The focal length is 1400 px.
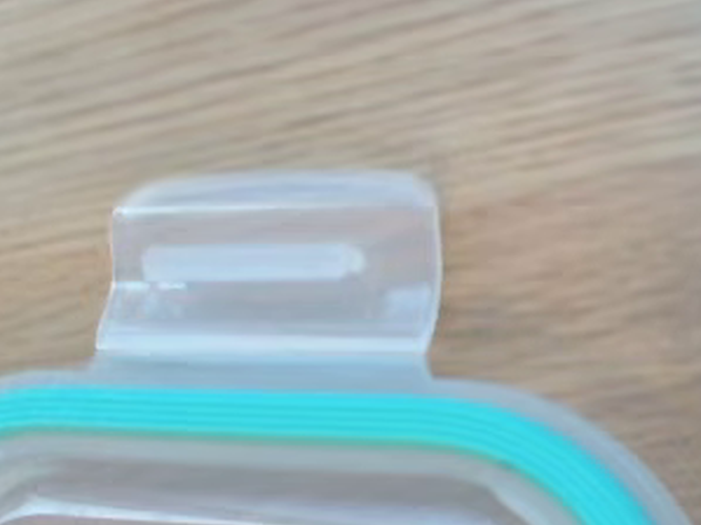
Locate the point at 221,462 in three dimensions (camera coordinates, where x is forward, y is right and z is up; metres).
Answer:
(0.186, -0.017, -0.027)

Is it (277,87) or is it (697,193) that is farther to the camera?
(277,87)

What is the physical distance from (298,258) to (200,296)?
0.052 feet

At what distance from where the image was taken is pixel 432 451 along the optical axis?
172 millimetres

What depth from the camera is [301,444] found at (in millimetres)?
181

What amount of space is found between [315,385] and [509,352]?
0.026 metres

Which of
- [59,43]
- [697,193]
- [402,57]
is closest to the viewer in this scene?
[697,193]

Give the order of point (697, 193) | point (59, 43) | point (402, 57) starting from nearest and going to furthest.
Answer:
point (697, 193), point (402, 57), point (59, 43)

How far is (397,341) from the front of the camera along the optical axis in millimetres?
179

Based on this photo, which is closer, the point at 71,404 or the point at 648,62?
the point at 648,62

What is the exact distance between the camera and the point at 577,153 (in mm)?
174

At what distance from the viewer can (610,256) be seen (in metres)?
0.169

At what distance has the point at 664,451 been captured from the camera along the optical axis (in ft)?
0.530

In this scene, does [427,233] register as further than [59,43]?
No

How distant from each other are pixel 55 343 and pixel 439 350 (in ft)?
0.195

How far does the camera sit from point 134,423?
19.0 centimetres

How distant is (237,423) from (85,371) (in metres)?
0.027

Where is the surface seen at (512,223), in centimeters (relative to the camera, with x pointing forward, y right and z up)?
(17.6, 2.0, 0.5)

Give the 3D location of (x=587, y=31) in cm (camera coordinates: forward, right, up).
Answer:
(17.6, 3.0, 2.9)

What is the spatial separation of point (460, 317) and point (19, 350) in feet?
0.224

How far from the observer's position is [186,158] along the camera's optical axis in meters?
0.199

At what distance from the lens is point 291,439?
0.181 metres

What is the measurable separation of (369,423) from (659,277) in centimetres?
4.0
